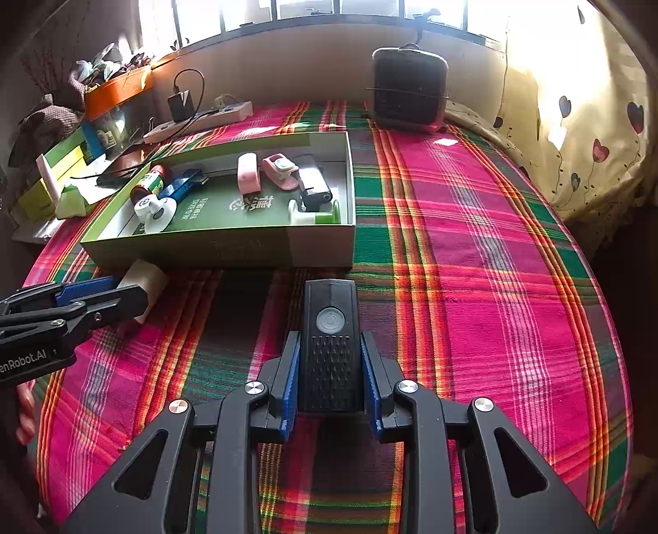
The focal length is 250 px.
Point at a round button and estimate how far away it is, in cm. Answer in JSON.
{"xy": [330, 321], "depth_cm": 11.2}
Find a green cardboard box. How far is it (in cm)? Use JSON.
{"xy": [229, 238], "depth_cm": 14.0}
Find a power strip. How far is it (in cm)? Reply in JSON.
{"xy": [234, 112], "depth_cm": 37.8}
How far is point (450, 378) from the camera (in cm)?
11.2
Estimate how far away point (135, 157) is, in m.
0.319
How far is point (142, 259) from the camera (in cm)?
15.7
